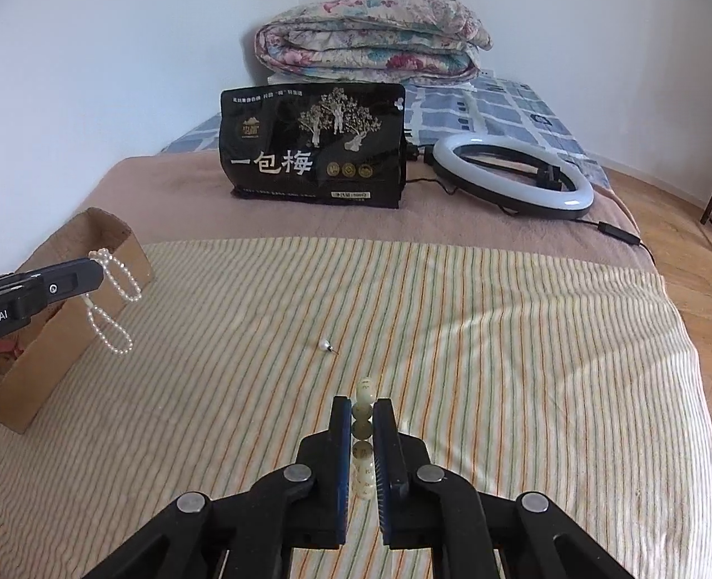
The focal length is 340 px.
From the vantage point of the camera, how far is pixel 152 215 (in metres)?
0.439

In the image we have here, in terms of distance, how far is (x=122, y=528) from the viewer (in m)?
0.160

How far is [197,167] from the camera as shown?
0.536m

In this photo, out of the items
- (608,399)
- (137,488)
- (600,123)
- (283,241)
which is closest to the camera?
(137,488)

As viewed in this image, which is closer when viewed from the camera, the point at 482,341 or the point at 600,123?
the point at 482,341

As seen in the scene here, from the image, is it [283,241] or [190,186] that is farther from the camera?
[190,186]

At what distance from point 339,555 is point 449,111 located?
2.870ft

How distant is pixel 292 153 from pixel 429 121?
0.437 meters

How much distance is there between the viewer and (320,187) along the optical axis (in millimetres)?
404

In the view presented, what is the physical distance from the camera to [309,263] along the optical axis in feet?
1.100

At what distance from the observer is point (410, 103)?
0.795 metres

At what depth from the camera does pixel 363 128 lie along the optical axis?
1.179ft

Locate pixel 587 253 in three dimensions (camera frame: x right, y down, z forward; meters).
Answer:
(0.276, -0.049, 0.342)

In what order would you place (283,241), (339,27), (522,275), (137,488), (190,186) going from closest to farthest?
(137,488)
(522,275)
(283,241)
(190,186)
(339,27)

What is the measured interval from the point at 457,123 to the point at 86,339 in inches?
30.56

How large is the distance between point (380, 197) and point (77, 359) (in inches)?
15.33

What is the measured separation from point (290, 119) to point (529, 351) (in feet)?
1.176

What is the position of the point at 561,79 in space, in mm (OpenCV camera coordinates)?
(908, -960, 1113)

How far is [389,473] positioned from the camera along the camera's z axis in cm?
7.1

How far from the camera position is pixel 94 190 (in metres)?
0.533

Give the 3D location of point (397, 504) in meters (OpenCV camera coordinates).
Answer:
(0.009, 0.047, 0.064)

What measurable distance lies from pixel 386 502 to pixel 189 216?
0.454 meters

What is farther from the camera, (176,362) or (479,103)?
(479,103)
